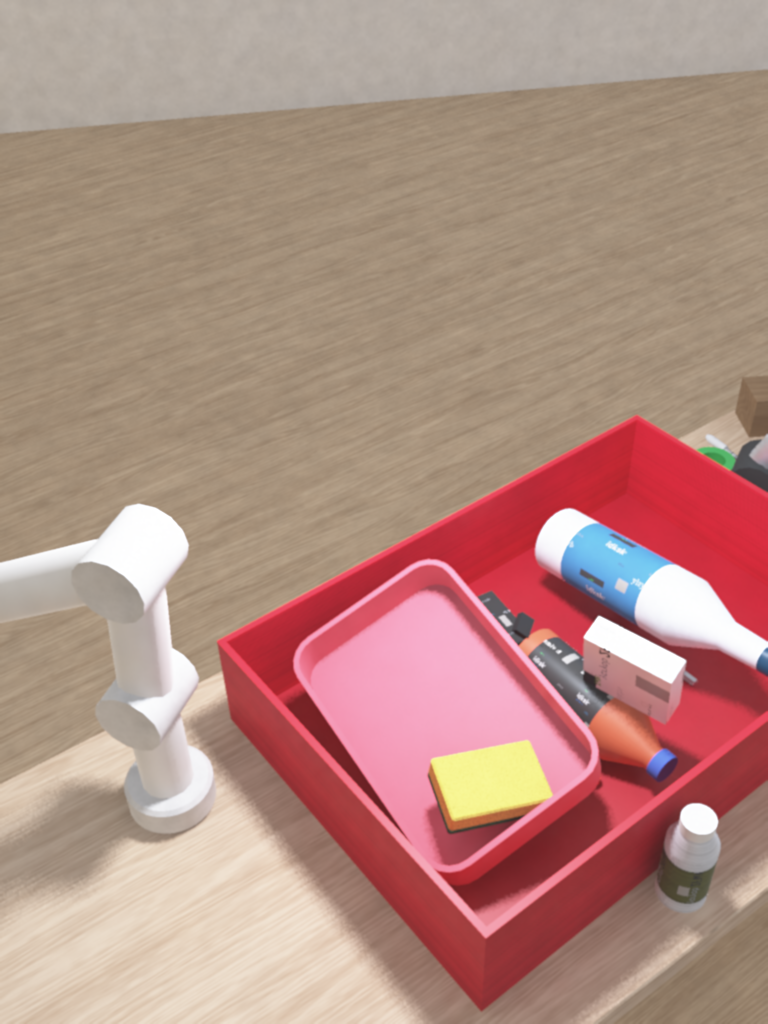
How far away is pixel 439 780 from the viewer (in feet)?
3.341

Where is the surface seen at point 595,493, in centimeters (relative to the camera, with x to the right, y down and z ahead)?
(26.4, -2.3, 140.4)

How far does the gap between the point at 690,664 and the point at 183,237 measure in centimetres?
267.6

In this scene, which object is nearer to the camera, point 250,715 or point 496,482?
point 250,715

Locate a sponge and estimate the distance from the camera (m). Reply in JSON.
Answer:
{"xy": [488, 786], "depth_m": 1.019}

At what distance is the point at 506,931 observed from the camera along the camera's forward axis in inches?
34.92

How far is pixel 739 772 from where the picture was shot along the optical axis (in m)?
1.046

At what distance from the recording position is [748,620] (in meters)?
1.275

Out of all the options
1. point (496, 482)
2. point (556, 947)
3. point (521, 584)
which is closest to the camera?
point (556, 947)

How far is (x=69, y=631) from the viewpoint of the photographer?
87.67 inches

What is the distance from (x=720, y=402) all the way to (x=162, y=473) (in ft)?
4.449

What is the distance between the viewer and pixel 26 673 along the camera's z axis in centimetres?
214.5

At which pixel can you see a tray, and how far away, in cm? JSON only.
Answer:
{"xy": [441, 700], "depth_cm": 112.6}

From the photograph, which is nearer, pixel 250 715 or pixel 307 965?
pixel 307 965

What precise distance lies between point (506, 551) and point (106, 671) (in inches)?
42.36

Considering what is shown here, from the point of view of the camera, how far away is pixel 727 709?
117.9cm

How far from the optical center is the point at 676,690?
105.4 centimetres

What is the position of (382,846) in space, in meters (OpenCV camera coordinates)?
(-0.001, 0.288, 0.971)

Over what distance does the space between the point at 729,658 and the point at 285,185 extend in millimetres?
2925
